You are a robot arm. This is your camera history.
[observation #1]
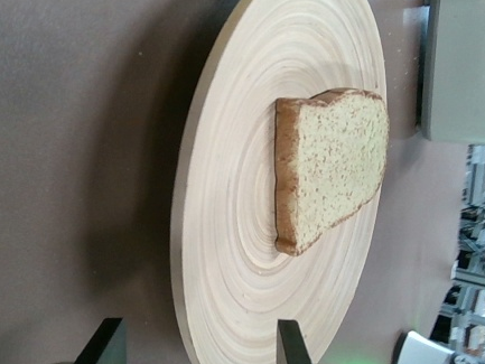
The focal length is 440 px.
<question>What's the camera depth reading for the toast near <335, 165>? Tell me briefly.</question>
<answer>It's about 34.5 cm away.</answer>
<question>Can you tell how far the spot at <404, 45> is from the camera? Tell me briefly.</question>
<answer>The camera is 59.9 cm from the spot at <404, 45>.</answer>
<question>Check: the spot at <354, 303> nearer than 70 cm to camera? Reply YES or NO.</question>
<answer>YES</answer>
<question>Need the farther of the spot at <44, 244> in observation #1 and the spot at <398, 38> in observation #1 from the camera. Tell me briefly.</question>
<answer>I'd go with the spot at <398, 38> in observation #1.</answer>
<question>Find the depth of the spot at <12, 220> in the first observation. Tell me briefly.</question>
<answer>Estimated at 17.1 cm.</answer>
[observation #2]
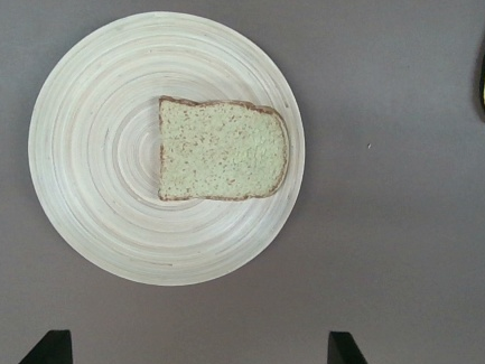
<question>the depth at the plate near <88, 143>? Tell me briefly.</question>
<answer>48.2 cm, roughly.</answer>
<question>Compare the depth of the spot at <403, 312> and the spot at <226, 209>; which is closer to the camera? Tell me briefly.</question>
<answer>Closer: the spot at <226, 209></answer>
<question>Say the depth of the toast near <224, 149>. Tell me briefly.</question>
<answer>I'd estimate 48.5 cm.</answer>
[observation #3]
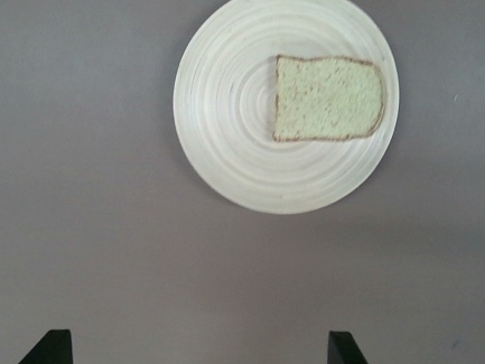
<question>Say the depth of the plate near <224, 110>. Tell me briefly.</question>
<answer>61.3 cm from the camera.</answer>
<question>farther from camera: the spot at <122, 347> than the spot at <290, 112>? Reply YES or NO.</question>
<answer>YES</answer>
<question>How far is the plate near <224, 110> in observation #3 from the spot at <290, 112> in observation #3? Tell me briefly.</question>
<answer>Somewhere around 9.2 cm.</answer>
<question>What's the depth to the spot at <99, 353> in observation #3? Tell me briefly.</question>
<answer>Close to 70.2 cm.</answer>
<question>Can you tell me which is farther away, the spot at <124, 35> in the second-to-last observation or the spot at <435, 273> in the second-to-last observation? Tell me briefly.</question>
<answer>That's the spot at <435, 273> in the second-to-last observation.</answer>
